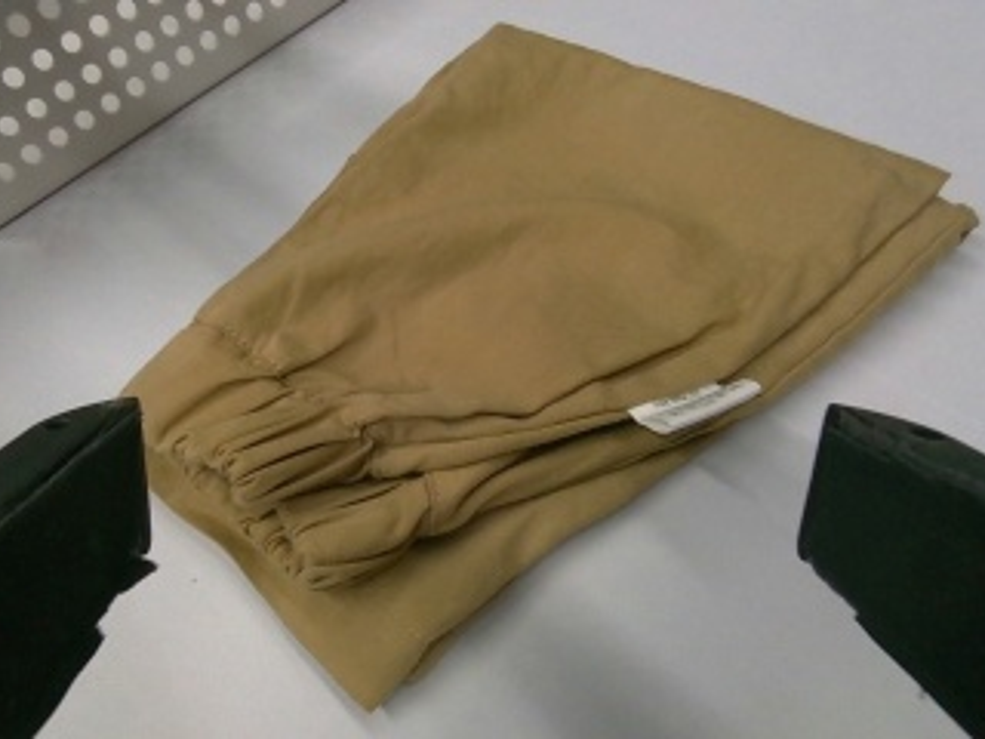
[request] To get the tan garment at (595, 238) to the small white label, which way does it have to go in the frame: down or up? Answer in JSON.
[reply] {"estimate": "down"}
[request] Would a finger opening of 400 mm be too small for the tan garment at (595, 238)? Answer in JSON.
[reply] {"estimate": false}
